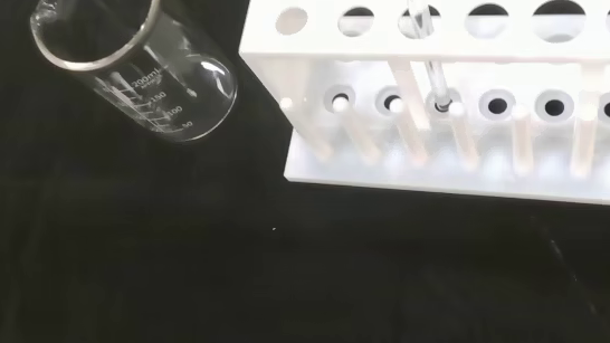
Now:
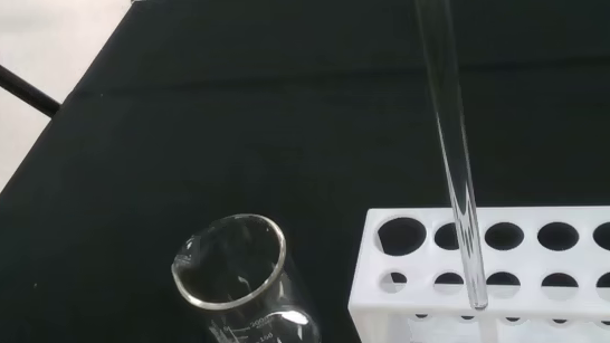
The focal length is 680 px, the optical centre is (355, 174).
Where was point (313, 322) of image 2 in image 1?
[220, 68]
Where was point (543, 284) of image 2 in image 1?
[469, 18]
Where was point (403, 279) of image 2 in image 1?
[304, 17]
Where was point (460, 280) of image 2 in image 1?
[371, 17]
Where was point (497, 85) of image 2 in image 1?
out of view
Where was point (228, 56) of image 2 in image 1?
out of view
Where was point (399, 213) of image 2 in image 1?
out of view
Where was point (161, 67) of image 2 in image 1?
out of view
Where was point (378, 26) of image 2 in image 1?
out of view
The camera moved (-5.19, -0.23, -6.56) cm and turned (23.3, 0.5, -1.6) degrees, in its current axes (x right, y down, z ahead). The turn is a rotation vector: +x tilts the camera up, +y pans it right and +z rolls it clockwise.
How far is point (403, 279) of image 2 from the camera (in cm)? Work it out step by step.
Match in image 1: (304, 17)
Lens distortion: small
Corrected for the turn = (304, 17) rotated by (-23.3, -0.5, 1.6) degrees = (299, 296)
Disparity in x = 299 - 403 = -104 px
Pixels from centre = 299 - 355 = -56 px
Depth = (focal length * move right - pixels from centre * move ahead) / disparity = (680 * (-5.19) - (-56) * (-6.56)) / (-104) = (-3529.2 - 367.36) / (-104) = -3896.56 / (-104) = 37.5 cm
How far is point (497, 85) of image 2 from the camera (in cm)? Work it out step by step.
Match in image 1: out of view, so can't triangulate
Estimated depth ~ 60.4 cm
